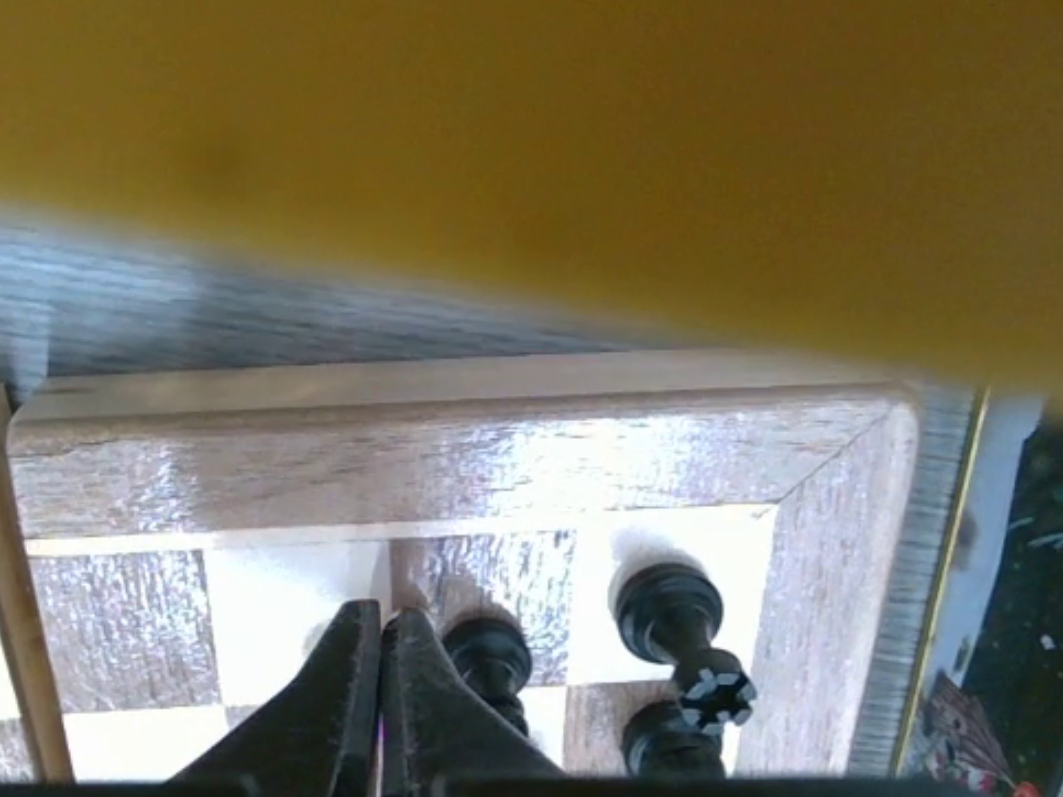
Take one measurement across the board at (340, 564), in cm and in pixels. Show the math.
Actual span ≈ 14.1 cm
Edge pixels: (32, 567), (890, 561)
Span in pixels = √((890 − 32)² + (567 − 561)²) = 858 px
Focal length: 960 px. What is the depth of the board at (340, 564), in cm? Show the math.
Distance = focal length × actual span ÷ span in pixels = 960 × 14.1 ÷ 858 = 15.8 cm
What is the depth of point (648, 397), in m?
0.147
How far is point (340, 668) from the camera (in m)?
0.108
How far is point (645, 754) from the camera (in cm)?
16.6
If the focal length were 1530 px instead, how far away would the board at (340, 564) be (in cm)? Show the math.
Distance = focal length × actual span ÷ span in pixels = 1530 × 14.1 ÷ 858 = 25.1 cm
